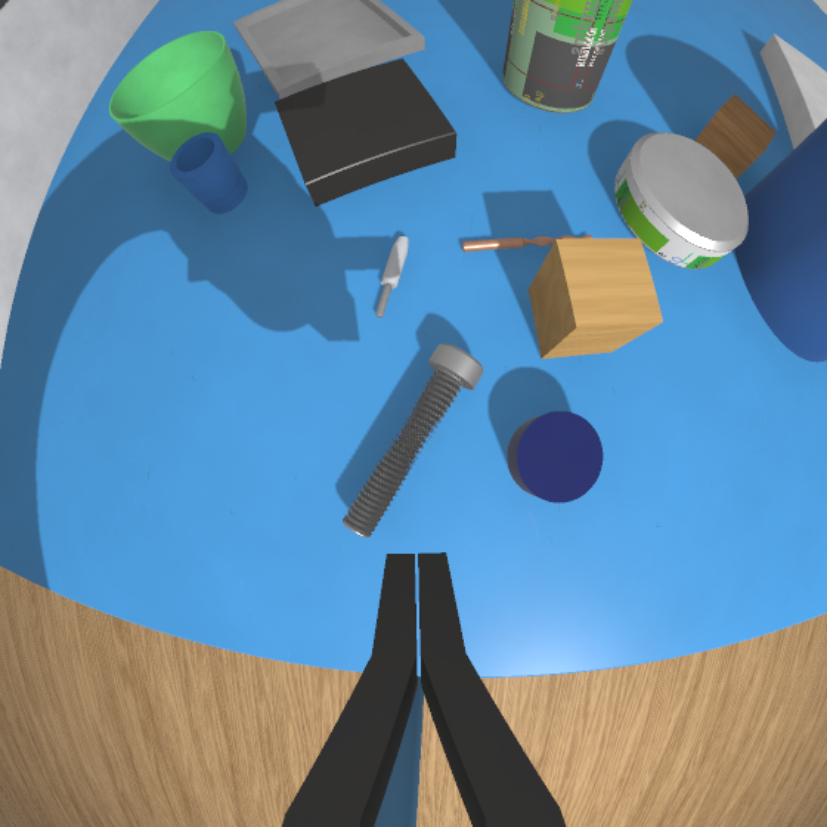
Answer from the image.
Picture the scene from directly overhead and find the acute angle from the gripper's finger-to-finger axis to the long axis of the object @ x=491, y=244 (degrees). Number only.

5

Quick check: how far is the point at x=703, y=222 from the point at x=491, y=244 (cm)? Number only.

12.2

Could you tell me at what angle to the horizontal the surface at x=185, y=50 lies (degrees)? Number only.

88

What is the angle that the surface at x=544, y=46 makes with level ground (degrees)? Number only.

90

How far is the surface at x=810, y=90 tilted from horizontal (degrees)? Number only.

1

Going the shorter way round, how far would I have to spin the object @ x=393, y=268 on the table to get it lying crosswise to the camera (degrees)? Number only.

75

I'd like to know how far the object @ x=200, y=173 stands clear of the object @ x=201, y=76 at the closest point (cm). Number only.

0.4

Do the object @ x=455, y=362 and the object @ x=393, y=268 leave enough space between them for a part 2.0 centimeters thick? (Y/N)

Y

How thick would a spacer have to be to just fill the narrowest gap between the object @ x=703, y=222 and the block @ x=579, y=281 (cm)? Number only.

4.3

